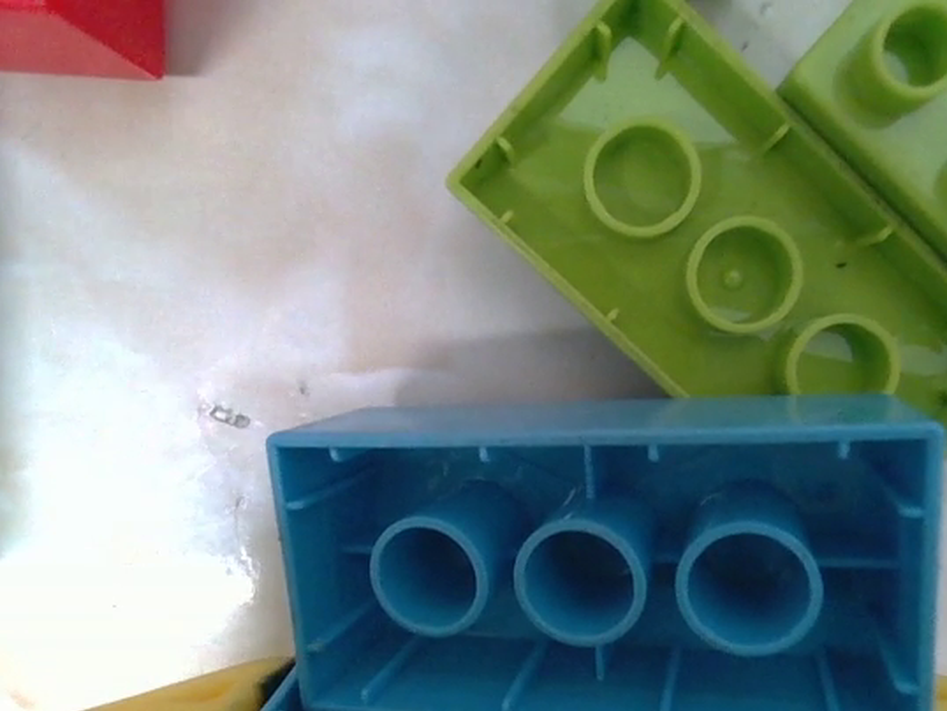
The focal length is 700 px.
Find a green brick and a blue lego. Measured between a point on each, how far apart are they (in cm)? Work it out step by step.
Green brick: at (652, 175), depth ≈ 8.1 cm
Blue lego: at (588, 593), depth ≈ 7.6 cm
Offset in the image plane ≈ 4.8 cm
Depth offset = 8.1 − 7.6 = 0.5 cm
Straight-line distance = √(offset in the image plane² + depth offset²) = √(4.8² + 0.5²) = 4.8 cm
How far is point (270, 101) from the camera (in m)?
0.089
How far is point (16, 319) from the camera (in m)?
0.092
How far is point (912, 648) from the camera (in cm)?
6.0
